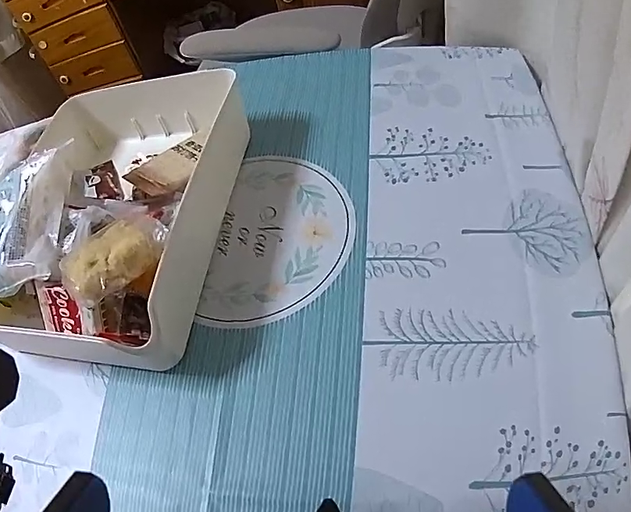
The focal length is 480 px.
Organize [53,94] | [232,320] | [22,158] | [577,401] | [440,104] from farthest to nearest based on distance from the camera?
[53,94]
[22,158]
[440,104]
[232,320]
[577,401]

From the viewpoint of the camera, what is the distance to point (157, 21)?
59.97 inches

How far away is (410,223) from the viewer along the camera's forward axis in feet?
1.44

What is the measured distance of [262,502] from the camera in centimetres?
32.3

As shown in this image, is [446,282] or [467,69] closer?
[446,282]

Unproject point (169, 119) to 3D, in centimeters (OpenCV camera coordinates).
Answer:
(-17.4, -17.0, 54.9)

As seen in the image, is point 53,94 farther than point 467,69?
Yes

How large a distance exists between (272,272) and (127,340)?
0.469ft

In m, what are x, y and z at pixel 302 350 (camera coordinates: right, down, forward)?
(-0.011, 0.077, 0.387)

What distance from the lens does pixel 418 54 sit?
1.928ft

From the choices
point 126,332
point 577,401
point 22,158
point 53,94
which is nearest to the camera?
point 577,401

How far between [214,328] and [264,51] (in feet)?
1.36

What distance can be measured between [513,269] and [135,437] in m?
0.36

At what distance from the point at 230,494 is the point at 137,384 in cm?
13.3

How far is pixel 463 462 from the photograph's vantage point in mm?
317

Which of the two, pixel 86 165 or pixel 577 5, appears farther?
pixel 86 165

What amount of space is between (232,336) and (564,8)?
1.476 feet

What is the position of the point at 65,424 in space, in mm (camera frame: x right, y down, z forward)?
(-236, 150, 383)

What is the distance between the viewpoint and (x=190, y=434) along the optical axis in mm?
361

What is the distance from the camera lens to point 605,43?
0.29 metres

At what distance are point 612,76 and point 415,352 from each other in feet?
0.90

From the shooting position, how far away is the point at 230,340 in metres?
0.40

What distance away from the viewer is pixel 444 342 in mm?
372
